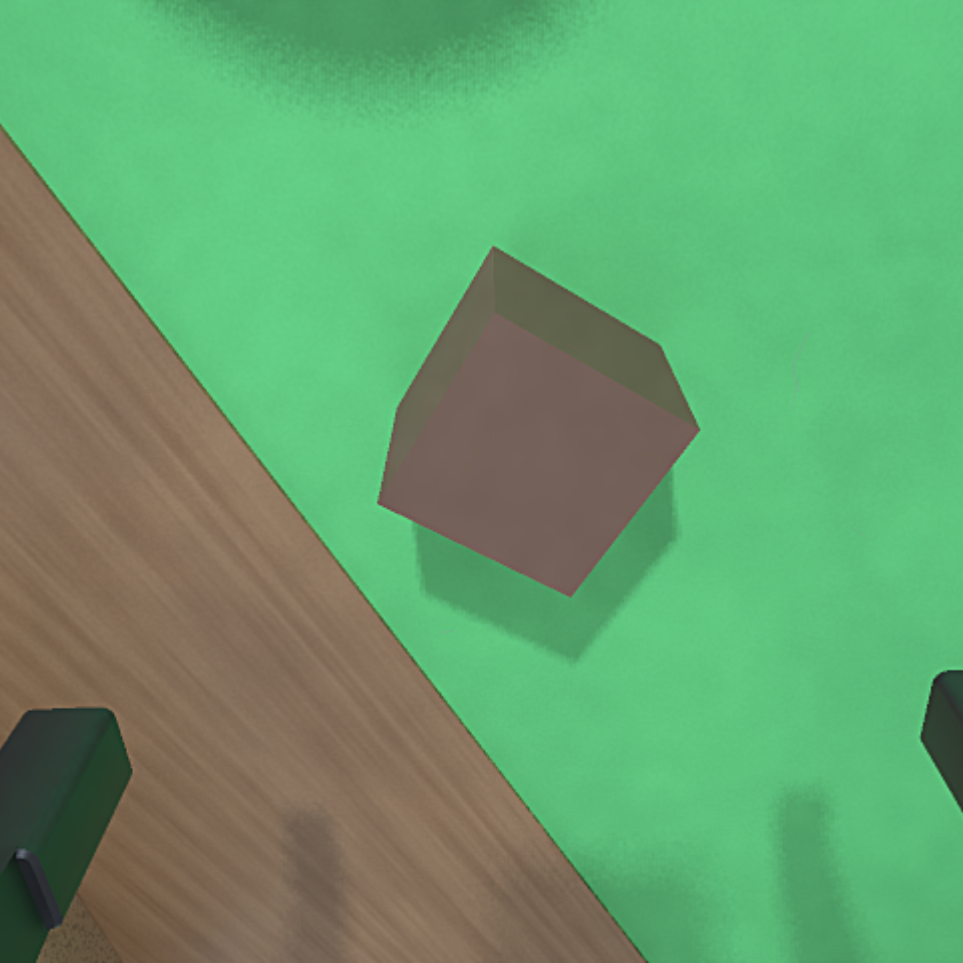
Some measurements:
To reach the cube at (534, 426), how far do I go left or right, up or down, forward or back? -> Right: 3 millimeters, up: 16 millimeters and forward: 45 millimeters.
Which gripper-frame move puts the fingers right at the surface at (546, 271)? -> Right: 6 millimeters, up: 30 millimeters and forward: 80 millimeters.
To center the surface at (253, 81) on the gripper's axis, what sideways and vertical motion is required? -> Left: 40 millimeters and up: 60 millimeters.
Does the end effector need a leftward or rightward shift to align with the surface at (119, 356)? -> Left.
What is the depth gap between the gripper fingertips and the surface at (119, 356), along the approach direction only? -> 78 millimeters.
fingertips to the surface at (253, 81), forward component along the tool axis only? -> 78 millimeters.
